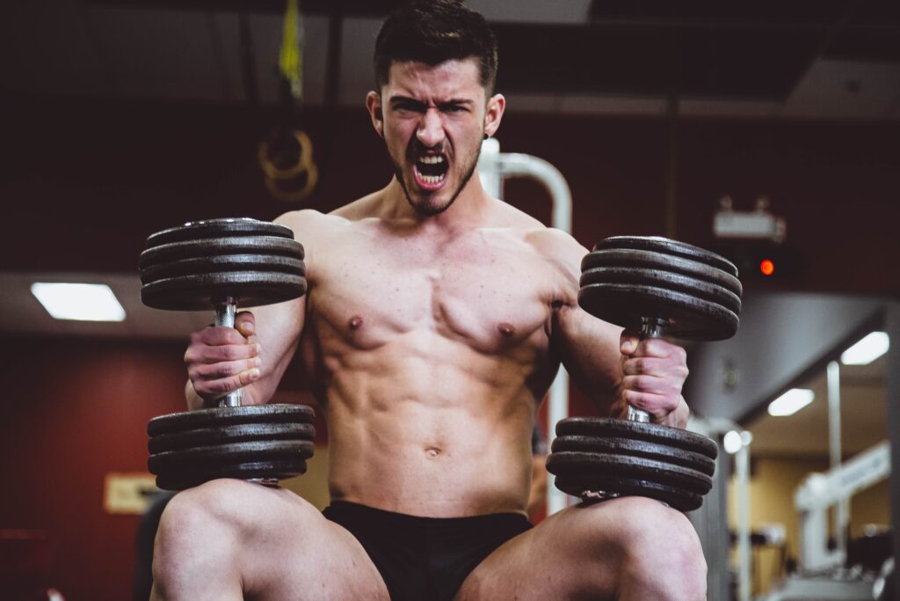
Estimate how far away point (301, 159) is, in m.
4.816
